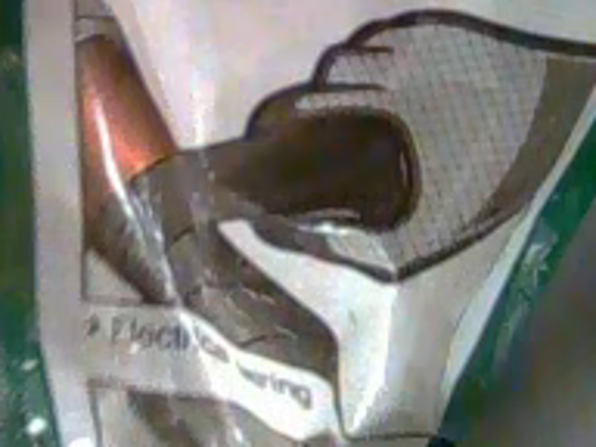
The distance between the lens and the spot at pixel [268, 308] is 9.5 cm.
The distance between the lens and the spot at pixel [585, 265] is 10.7 cm.
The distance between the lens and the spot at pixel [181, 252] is 9.8 cm.
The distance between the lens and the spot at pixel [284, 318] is 9.4 cm.
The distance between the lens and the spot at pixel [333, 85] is 9.0 cm.
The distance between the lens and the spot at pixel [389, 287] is 9.2 cm.
